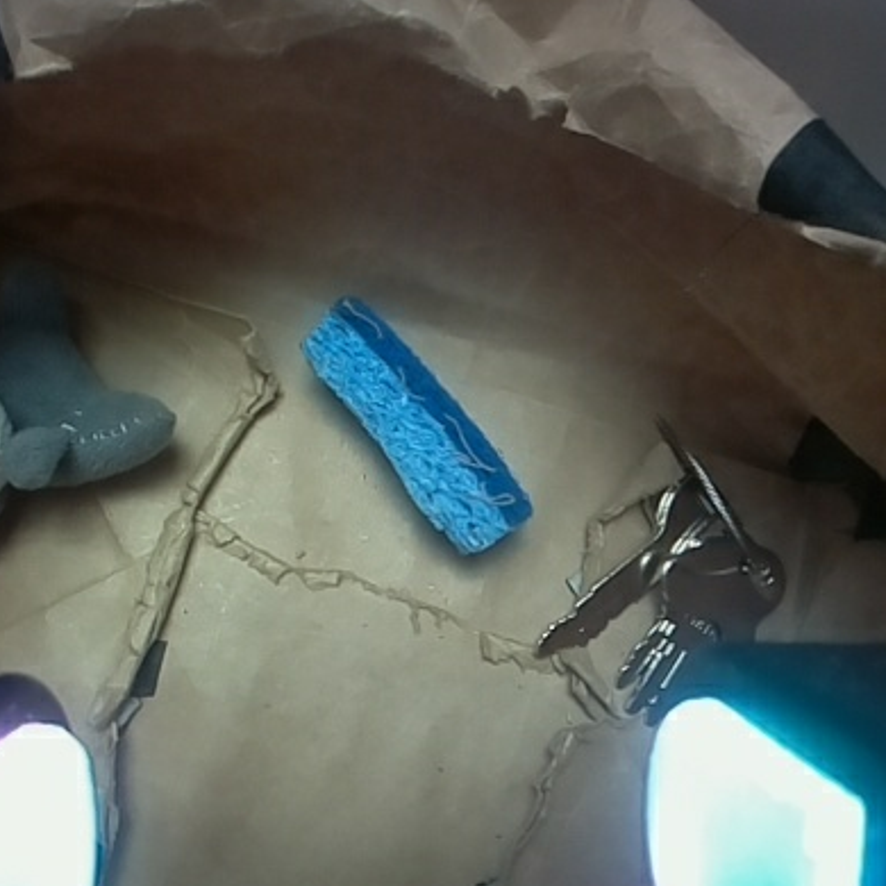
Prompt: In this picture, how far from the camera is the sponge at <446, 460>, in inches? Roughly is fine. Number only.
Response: 7

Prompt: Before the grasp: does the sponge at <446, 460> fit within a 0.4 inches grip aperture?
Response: No.

